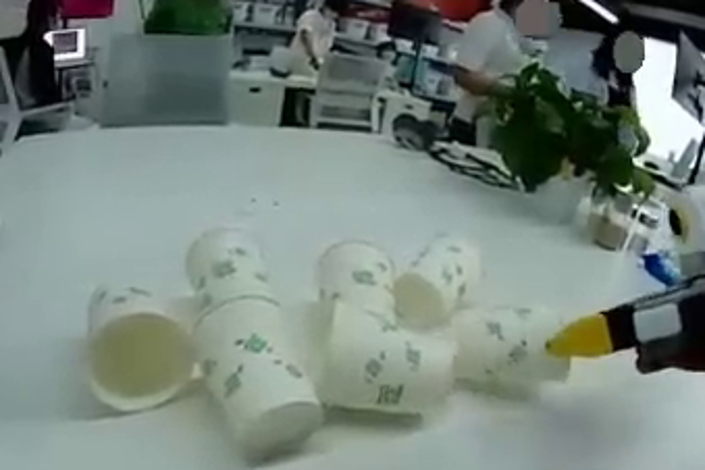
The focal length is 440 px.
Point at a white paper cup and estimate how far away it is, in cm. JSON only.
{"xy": [254, 375], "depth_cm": 24.3}
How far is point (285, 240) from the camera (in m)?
0.524
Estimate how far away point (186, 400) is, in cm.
28.6
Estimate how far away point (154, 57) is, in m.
1.233
